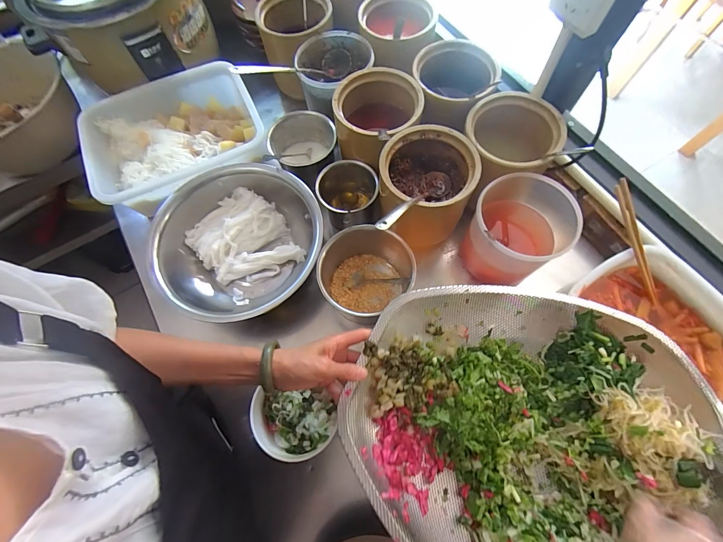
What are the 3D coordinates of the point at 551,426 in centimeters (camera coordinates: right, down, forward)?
(25.9, 21.2, 44.5)

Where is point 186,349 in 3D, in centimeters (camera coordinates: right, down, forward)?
(-21.2, 9.5, 39.6)

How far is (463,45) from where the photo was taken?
2.106ft

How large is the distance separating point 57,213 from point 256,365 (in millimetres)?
1172

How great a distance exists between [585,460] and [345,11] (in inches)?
36.66

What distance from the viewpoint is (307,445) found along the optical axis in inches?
18.56

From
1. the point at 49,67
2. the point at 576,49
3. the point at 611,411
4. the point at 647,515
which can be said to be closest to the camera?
the point at 647,515

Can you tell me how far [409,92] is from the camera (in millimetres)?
641

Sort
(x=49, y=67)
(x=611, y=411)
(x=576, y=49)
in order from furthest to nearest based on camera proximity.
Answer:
(x=49, y=67) → (x=576, y=49) → (x=611, y=411)

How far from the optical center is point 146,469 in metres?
0.225

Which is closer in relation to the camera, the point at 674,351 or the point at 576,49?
the point at 674,351

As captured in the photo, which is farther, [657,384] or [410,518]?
[657,384]

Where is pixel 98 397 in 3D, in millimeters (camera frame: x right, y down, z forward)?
(-182, 88, 227)

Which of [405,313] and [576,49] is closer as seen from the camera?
[405,313]

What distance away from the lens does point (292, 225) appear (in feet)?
2.307

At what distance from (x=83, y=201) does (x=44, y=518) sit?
1.272 metres

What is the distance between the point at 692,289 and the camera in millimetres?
521

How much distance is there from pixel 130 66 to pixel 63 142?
28.9 centimetres

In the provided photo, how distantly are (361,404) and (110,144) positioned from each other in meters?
0.749

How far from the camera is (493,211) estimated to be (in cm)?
62.2

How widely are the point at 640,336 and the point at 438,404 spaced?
285 millimetres

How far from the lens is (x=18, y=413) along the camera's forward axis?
18.3 centimetres

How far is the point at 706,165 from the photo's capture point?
1861mm
